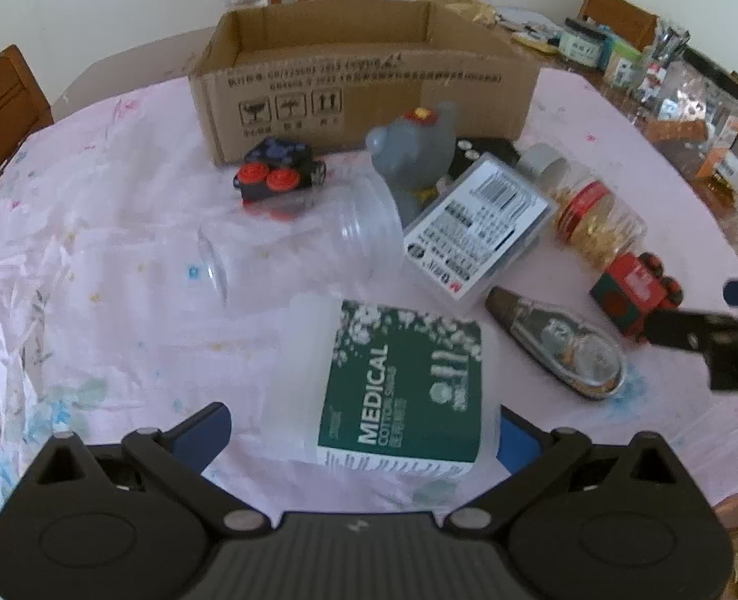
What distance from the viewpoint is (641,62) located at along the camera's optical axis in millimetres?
392

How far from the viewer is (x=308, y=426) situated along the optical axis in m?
0.120

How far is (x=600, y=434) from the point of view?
0.523ft

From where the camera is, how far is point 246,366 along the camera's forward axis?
175 millimetres

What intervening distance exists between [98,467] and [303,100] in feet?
0.780

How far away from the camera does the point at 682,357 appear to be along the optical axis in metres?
0.184

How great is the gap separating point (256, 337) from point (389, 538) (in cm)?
14.5

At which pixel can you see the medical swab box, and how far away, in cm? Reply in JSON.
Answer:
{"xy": [392, 381], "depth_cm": 12.9}

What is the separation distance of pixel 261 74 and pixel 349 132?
0.257 ft

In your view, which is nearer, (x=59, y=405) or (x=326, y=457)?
(x=326, y=457)

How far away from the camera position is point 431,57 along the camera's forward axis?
219 millimetres

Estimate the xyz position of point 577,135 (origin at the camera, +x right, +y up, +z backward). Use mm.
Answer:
(210, 167, -322)

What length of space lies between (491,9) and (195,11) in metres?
1.026

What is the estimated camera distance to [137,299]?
0.629 feet

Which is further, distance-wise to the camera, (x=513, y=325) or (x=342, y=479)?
(x=513, y=325)

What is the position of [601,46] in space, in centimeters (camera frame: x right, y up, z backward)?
(37.1, 40.5, -43.0)

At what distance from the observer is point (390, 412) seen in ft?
0.405

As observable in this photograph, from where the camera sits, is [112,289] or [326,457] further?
[112,289]
